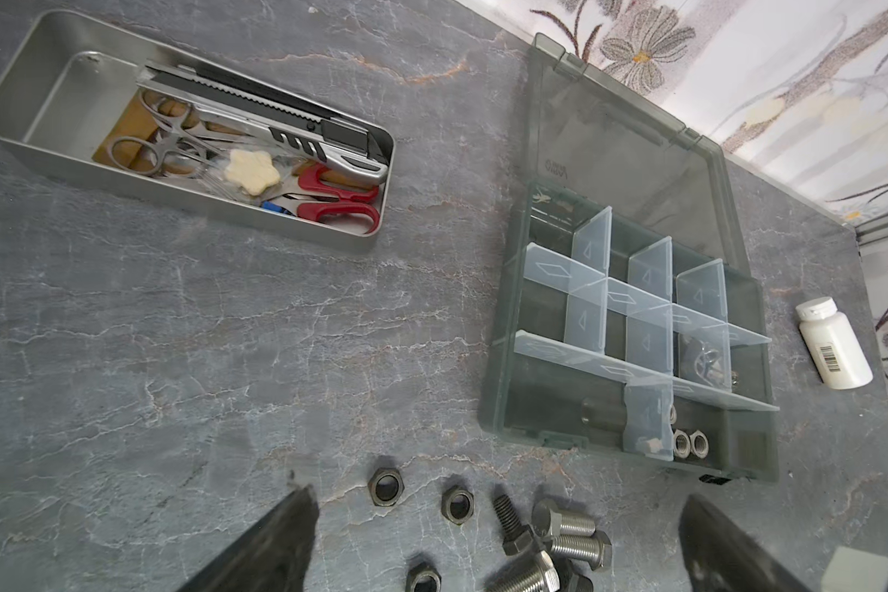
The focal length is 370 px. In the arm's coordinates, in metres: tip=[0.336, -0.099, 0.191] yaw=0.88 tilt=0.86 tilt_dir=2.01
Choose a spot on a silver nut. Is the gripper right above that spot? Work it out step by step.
Silver nut: at (384, 484)
Going straight down, the gripper lands at: (377, 452)
Offset right in the picture ≈ 0.005 m
Offset up in the picture ≈ -0.019 m
Picture right, in the arm's axes = (cos(yaw), sin(yaw)) = (cos(0.88), sin(0.88)) = (0.637, 0.771)
Picture up, in the arm's axes = (-sin(yaw), cos(yaw)) = (-0.771, 0.637)
Move = offset right * picture right + offset up * picture up = 0.005 * (0.637, 0.771) + (-0.019) * (-0.771, 0.637) = (0.018, -0.008) m
Target = tip + move = (0.336, -0.099) + (0.018, -0.008) = (0.354, -0.107) m
Distance to move = sqrt(0.018^2 + (-0.008)^2) = 0.01970 m
Lined up (within 0.02 m)? 0.01970 < 0.02, so yes
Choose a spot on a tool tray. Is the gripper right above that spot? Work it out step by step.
Tool tray: at (628, 330)
Going straight down, the gripper lands at: (377, 452)
Offset right in the picture ≈ 0.230 m
Offset up in the picture ≈ 0.099 m
Picture right, in the arm's axes = (cos(yaw), sin(yaw)) = (cos(0.88), sin(0.88)) = (0.637, 0.771)
Picture up, in the arm's axes = (-sin(yaw), cos(yaw)) = (-0.771, 0.637)
Move = offset right * picture right + offset up * picture up = 0.230 * (0.637, 0.771) + 0.099 * (-0.771, 0.637) = (0.070, 0.240) m
Target = tip + move = (0.336, -0.099) + (0.070, 0.240) = (0.406, 0.141) m
Distance to move = sqrt(0.070^2 + 0.240^2) = 0.250 m
Lined up (within 0.02 m)? 0.250 >= 0.02, so no
